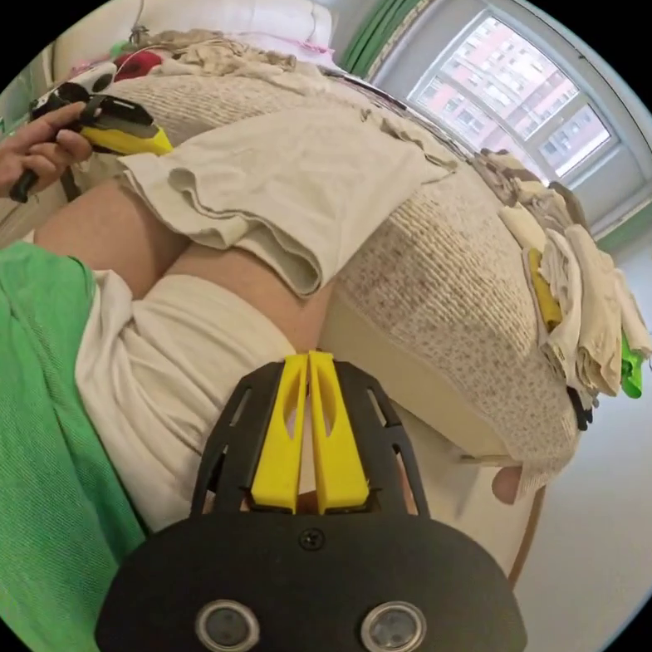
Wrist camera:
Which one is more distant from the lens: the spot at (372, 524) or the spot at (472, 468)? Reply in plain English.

Looking at the spot at (372, 524) and the spot at (472, 468), the one further back is the spot at (472, 468).

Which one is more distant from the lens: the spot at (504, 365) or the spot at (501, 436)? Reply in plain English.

Looking at the spot at (504, 365) and the spot at (501, 436), the one further back is the spot at (501, 436).

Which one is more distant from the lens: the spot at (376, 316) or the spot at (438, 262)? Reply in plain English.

Looking at the spot at (376, 316) and the spot at (438, 262), the one further back is the spot at (376, 316).

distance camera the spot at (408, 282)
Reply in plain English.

The camera sees the spot at (408, 282) at a depth of 427 mm.

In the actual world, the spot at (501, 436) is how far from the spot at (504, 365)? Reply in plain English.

The Euclidean distance from the spot at (501, 436) to the spot at (504, 365) measures 366 mm.

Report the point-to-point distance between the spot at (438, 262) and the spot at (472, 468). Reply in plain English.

The actual distance between the spot at (438, 262) and the spot at (472, 468) is close to 1276 mm.

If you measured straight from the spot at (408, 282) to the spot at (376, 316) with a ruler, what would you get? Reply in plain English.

The real-world distance between the spot at (408, 282) and the spot at (376, 316) is approximately 98 mm.

